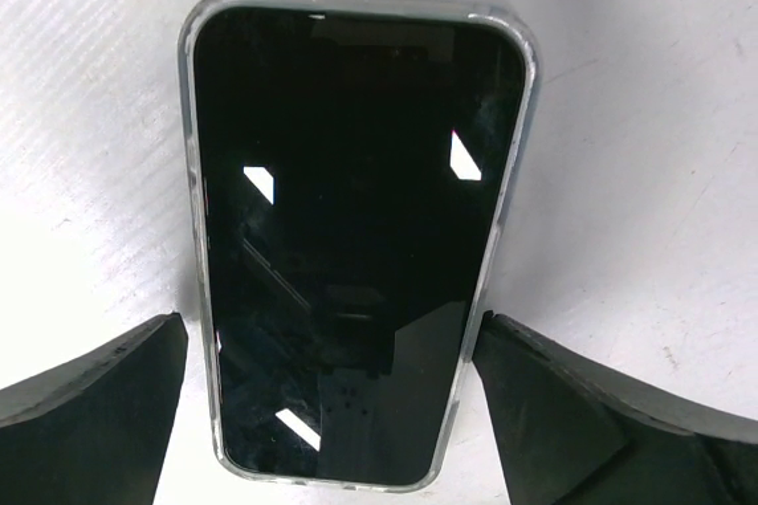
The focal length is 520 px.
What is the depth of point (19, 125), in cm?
12.5
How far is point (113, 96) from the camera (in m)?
0.12
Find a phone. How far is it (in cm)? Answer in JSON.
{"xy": [353, 125], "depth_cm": 11.5}
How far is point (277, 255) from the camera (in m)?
0.13
